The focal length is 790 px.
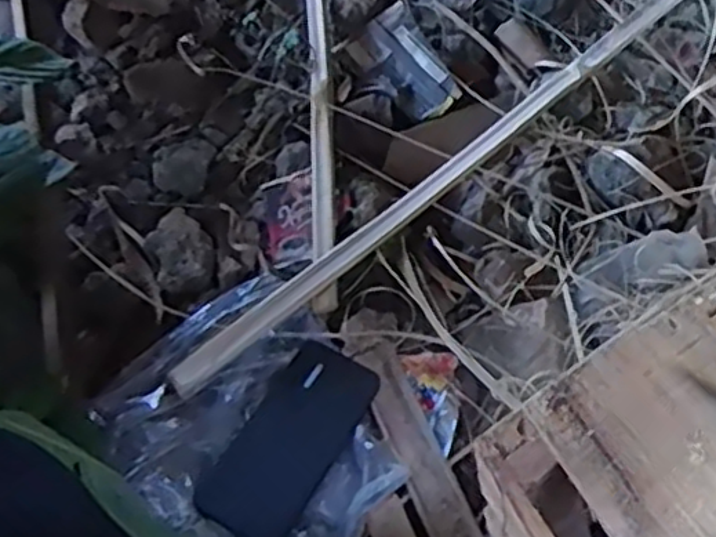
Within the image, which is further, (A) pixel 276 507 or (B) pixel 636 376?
(A) pixel 276 507

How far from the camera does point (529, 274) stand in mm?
727

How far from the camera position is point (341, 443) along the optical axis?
2.247 ft

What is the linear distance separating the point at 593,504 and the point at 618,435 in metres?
0.029

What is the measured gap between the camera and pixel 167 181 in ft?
2.774

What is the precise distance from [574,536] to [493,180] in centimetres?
35.9

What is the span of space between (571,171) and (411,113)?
18.1 cm

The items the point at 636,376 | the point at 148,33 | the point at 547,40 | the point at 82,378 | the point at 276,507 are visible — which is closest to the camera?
the point at 636,376

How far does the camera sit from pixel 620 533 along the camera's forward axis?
298 mm

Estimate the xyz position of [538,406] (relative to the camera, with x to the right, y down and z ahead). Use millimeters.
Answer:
(76, 57, 328)

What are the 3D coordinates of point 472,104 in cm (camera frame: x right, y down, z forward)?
(12.2, -17.4, 82.1)

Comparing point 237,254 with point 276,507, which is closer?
point 276,507

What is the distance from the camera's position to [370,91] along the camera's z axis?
81.9 centimetres

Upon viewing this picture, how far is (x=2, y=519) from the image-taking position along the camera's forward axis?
1.518ft

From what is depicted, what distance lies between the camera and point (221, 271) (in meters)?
0.784

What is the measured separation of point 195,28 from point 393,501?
0.581m

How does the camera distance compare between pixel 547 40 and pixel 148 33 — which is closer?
pixel 547 40

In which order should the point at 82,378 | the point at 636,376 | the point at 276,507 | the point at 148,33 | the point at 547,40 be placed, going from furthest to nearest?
the point at 148,33 > the point at 547,40 > the point at 82,378 > the point at 276,507 > the point at 636,376

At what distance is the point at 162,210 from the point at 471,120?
322mm

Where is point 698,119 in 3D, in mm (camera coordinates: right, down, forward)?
(367, -160, 793)

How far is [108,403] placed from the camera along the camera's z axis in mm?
693

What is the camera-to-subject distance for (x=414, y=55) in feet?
2.791

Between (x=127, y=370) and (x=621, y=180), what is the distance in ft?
1.551
